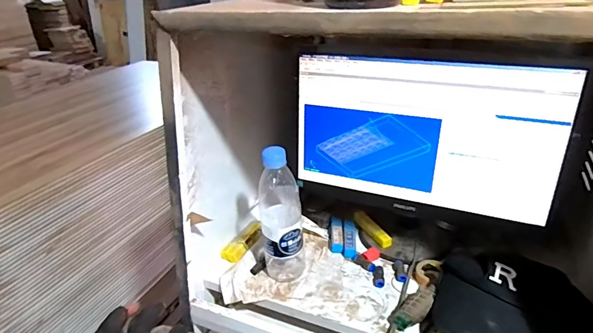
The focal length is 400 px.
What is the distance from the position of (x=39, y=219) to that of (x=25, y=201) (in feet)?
0.29

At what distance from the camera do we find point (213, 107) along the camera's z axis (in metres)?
0.64

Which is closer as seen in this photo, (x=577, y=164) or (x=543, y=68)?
(x=543, y=68)

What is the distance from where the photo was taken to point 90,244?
1617 mm

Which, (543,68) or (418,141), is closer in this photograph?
(543,68)

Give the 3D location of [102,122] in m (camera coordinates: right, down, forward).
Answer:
(-0.969, -0.220, 1.998)

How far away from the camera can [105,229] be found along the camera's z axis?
5.470 ft

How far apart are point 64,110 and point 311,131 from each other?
2.04 metres

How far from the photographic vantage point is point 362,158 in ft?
2.28

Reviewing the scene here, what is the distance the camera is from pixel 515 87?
1.868ft

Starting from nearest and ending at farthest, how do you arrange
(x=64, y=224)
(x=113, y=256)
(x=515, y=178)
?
1. (x=515, y=178)
2. (x=64, y=224)
3. (x=113, y=256)

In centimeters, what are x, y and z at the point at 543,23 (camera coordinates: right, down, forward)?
(19.9, -11.5, 32.2)

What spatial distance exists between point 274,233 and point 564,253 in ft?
1.68

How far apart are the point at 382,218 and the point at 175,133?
0.46m

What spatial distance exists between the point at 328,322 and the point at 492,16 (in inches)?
17.37

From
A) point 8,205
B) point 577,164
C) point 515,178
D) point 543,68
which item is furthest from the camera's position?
point 8,205

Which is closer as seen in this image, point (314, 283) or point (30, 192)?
point (314, 283)

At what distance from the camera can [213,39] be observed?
57.1 cm

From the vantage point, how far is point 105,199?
1.66 m

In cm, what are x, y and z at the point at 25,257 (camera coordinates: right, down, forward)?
(-95.4, 32.0, 140.2)

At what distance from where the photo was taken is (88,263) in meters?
1.61

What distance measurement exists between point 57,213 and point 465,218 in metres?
1.42

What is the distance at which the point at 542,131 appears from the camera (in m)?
0.56
